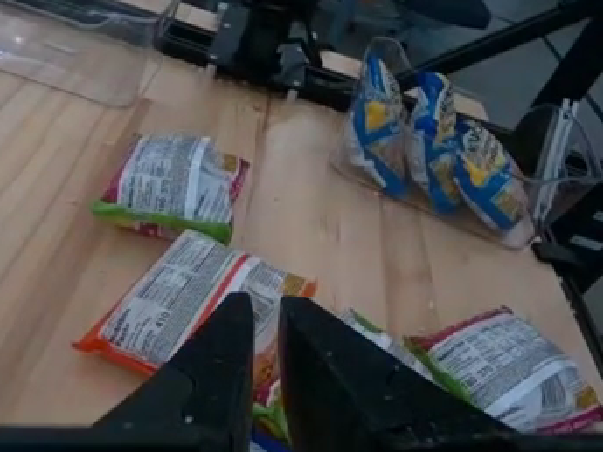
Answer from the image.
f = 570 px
(1) Camera-to-pixel [387, 170] range?
[A] 1329 millimetres
[B] 613 millimetres
[C] 1957 millimetres
[D] 902 millimetres
Solution: [B] 613 millimetres
(2) Camera-to-pixel [561, 93] range?
[A] 379 millimetres
[B] 731 millimetres
Solution: [B] 731 millimetres
(3) Camera-to-pixel [308, 79] range?
[A] 1463 millimetres
[B] 2917 millimetres
[C] 733 millimetres
Solution: [C] 733 millimetres
(4) Camera-to-pixel [436, 86] range?
[A] 1336 millimetres
[B] 638 millimetres
Solution: [B] 638 millimetres
(5) Camera-to-pixel [516, 226] range?
[A] 663 millimetres
[B] 356 millimetres
Solution: [A] 663 millimetres
(6) Camera-to-pixel [451, 232] range?
[A] 626 millimetres
[B] 1313 millimetres
[C] 907 millimetres
Solution: [A] 626 millimetres
(7) Determine whether pixel [556, 259] is positioned at a distance of less than 1100 millimetres from the camera.
[A] Yes
[B] No
Solution: [A] Yes
